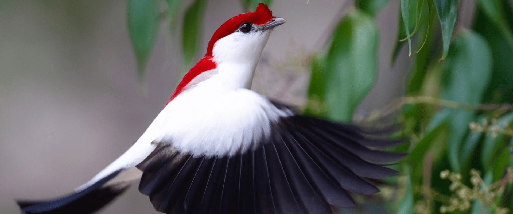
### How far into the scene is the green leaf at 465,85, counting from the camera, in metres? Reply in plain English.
The green leaf at 465,85 lies at roughly 0.388 m from the camera.

